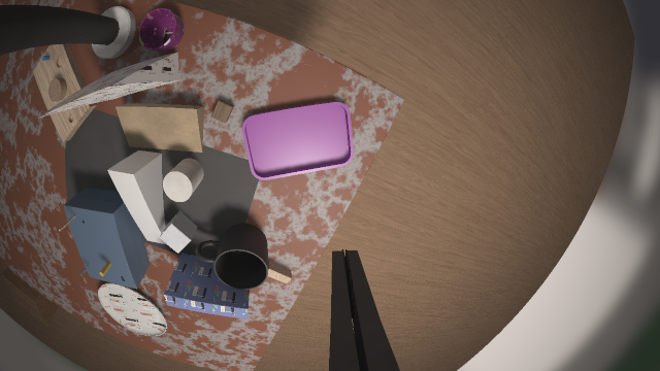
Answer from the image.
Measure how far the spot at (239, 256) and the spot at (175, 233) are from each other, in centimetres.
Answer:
14 centimeters.
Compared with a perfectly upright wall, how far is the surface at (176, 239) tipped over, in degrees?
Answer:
90°.
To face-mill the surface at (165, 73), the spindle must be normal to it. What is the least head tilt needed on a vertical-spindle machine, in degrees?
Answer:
90°.
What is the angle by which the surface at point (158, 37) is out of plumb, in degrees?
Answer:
90°.
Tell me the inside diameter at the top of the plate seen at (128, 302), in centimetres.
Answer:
21 centimeters.
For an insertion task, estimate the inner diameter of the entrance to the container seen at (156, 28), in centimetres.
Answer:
6 centimeters.
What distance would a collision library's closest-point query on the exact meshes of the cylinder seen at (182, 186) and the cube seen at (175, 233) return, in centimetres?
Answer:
6 centimeters.
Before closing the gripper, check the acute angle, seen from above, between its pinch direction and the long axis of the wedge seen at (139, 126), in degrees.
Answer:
11°.
